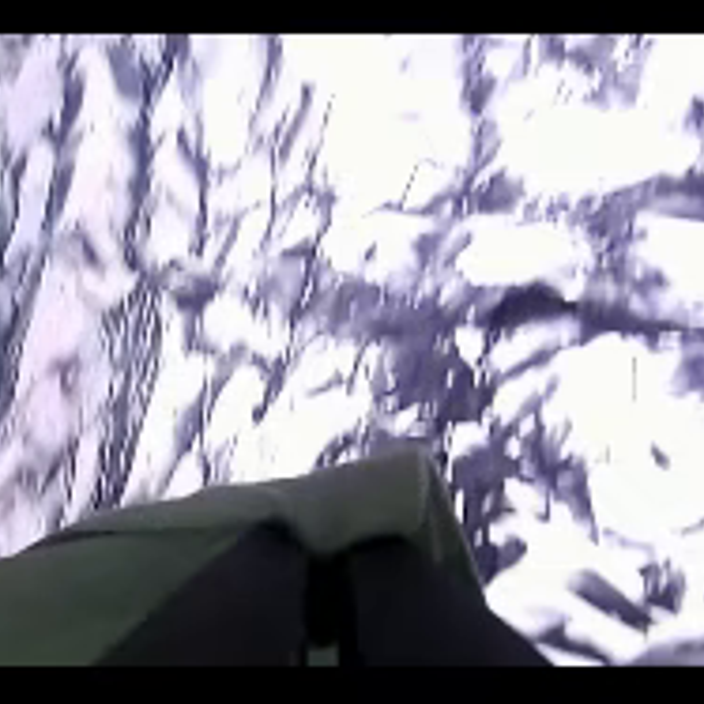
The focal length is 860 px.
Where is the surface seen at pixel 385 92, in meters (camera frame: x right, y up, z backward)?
(0.010, 0.079, -0.269)

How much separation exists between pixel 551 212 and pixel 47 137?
176 mm

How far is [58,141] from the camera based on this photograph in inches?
11.91

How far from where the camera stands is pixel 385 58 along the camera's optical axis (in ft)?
0.883

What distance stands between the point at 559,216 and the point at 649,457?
0.239 ft

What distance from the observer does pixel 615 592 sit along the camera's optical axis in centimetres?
24.7

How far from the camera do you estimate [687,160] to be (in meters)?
0.245

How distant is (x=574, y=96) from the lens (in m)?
0.254

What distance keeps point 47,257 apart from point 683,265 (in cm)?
20.8

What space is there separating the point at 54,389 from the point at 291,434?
0.092 m

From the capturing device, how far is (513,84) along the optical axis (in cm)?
25.8

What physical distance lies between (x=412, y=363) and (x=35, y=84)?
0.548 ft

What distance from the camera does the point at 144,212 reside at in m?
0.293

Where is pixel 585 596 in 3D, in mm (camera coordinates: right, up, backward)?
(67, -70, -249)

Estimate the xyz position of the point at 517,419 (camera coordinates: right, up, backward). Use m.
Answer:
(0.049, -0.020, -0.257)

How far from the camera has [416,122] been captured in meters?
0.266

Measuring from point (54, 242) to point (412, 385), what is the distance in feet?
0.454

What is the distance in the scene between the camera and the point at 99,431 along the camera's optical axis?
0.299 metres
